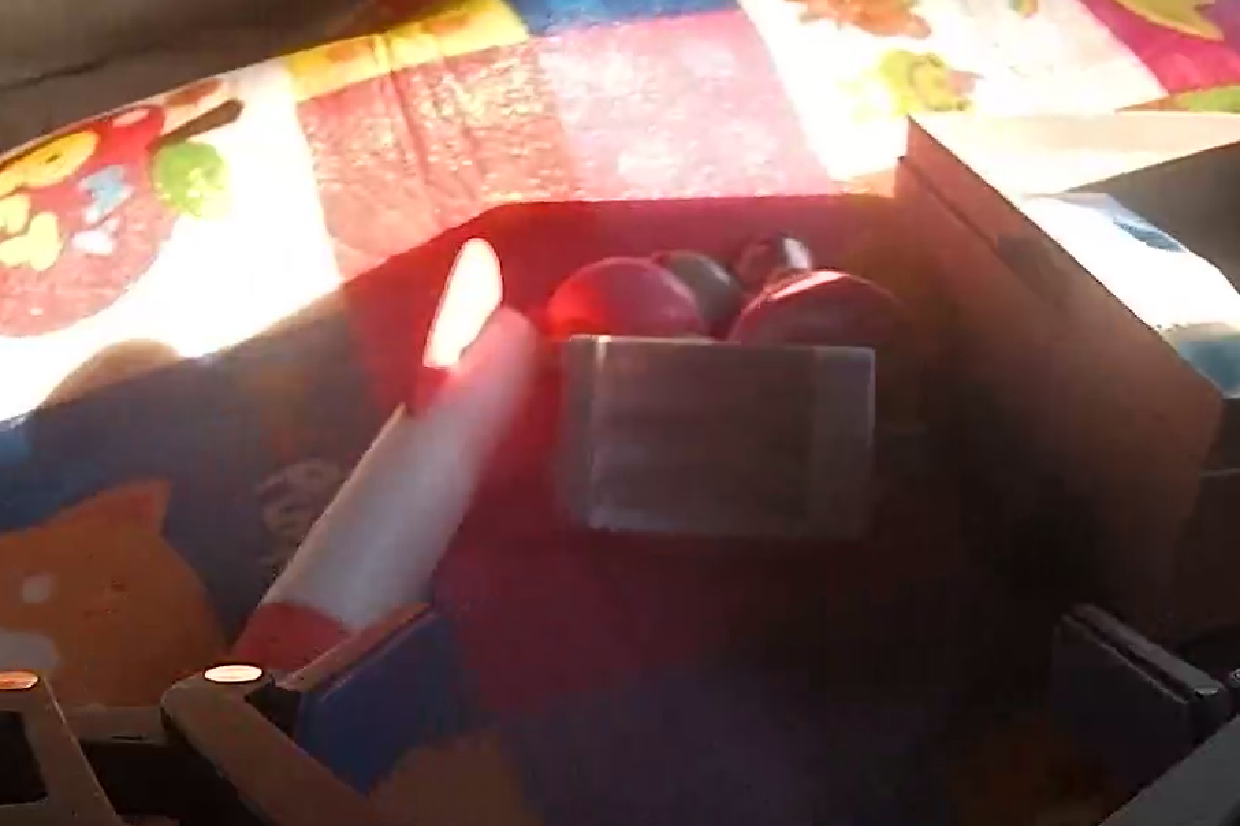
**Locate the grey case and estimate the distance from the camera (cm).**
column 714, row 435, 24.7 cm

**Point to a marker.**
column 427, row 479

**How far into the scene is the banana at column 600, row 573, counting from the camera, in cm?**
no banana visible

